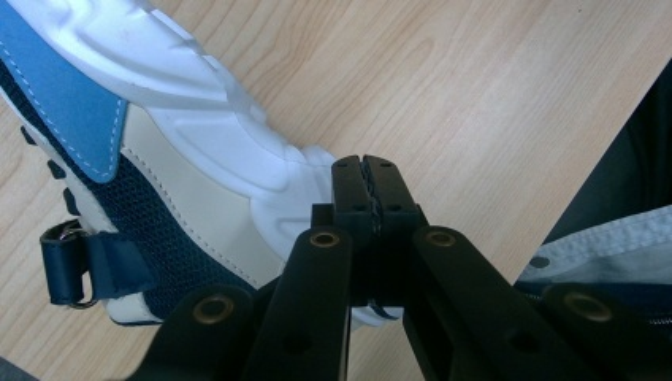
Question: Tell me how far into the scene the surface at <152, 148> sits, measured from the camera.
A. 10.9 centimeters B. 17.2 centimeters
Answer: A. 10.9 centimeters

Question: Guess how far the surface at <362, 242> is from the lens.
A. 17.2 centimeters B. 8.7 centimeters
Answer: B. 8.7 centimeters

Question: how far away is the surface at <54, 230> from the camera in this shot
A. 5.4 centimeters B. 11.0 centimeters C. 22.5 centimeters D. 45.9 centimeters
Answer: B. 11.0 centimeters

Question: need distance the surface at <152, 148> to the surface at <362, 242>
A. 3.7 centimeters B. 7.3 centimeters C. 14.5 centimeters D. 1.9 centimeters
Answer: B. 7.3 centimeters

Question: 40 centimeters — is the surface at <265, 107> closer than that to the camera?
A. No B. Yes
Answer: B. Yes

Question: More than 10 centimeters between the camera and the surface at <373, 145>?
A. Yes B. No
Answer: A. Yes

